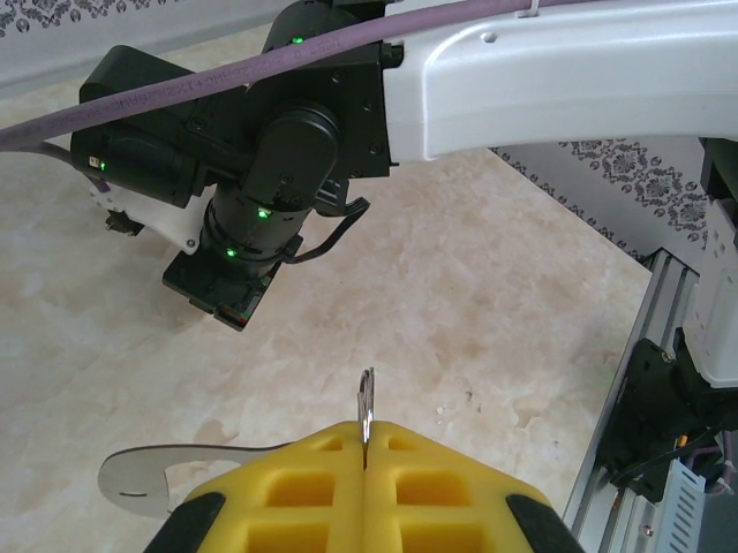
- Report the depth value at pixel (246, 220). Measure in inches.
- It's 10.1 inches away.
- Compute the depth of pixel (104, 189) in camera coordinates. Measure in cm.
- It's about 30.5 centimeters away.
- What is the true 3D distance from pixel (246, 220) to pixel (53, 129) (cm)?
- ~9.9 centimeters
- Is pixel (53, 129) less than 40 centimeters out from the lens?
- Yes.
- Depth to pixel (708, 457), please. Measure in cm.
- Roughly 49.6 centimeters from the viewpoint.
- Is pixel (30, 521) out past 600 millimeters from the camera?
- No.
